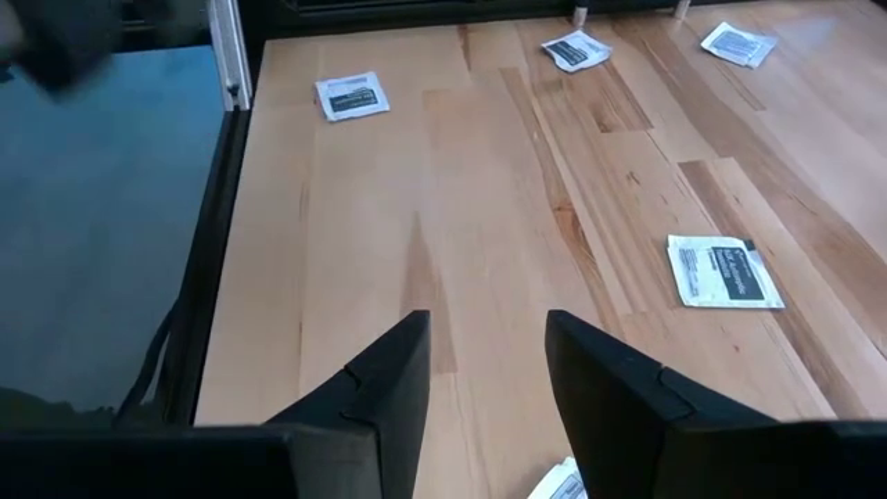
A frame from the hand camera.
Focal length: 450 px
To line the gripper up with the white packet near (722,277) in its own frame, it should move 15.0 centimeters to the right and 5.3 centimeters down.
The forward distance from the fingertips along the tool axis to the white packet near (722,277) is 14.6 centimeters.
